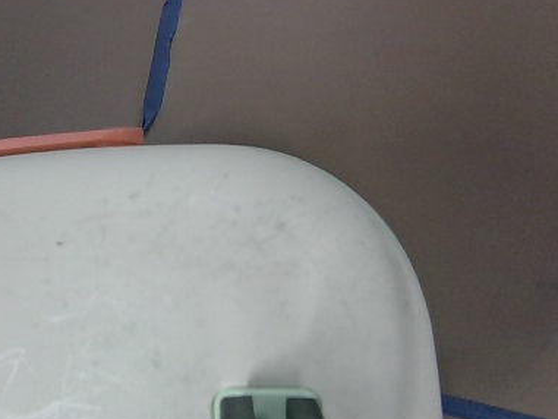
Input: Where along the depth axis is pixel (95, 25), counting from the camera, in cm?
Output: 35.9 centimeters, roughly.
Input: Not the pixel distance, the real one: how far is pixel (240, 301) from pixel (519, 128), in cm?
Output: Best guess: 21.9 centimeters.
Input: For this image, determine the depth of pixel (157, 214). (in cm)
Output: Close to 17.0 centimeters.
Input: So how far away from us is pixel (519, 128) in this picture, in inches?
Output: I'd say 13.2 inches.
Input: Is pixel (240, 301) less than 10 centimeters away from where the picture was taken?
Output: no
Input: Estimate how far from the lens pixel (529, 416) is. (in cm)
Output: Around 34.2 centimeters.
